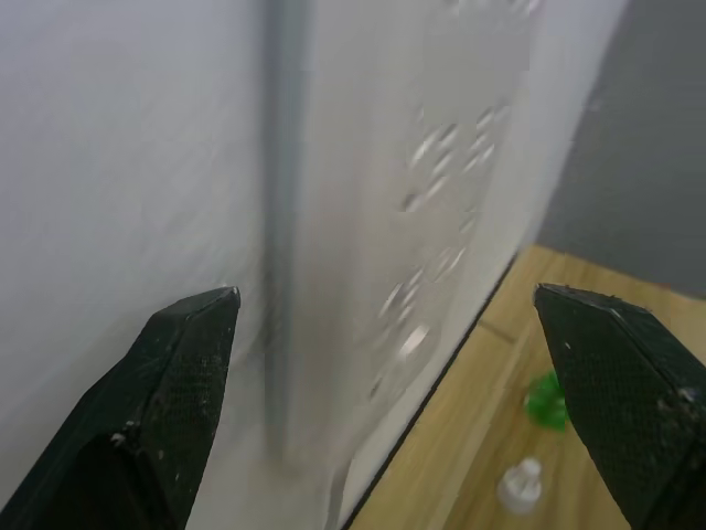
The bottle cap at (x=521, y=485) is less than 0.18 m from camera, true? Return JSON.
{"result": false}
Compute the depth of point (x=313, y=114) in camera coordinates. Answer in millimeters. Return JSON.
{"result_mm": 85}
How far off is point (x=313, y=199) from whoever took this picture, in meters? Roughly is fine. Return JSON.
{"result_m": 0.10}
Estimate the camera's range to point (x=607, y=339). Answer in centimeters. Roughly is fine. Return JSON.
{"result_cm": 7}
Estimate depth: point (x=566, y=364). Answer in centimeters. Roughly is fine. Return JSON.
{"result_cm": 9}
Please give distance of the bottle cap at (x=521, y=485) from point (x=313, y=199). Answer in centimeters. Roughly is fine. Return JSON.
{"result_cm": 32}
